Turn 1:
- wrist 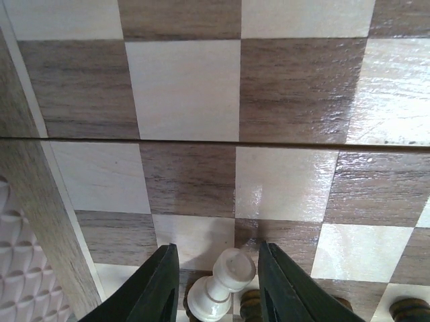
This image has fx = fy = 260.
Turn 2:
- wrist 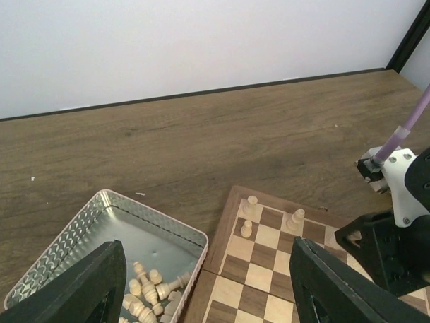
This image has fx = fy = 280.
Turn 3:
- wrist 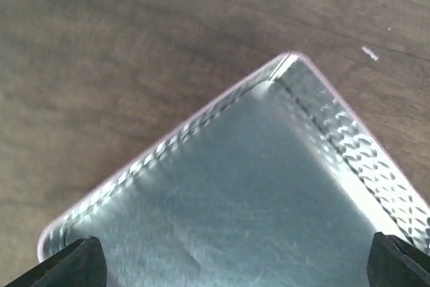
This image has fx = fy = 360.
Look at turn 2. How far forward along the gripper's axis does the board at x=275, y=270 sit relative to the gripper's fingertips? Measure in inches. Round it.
7
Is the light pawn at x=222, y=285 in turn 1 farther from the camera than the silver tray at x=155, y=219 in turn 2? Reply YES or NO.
NO
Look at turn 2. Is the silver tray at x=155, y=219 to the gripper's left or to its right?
left
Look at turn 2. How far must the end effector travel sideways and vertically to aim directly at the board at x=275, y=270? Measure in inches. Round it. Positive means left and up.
[-3, -8]
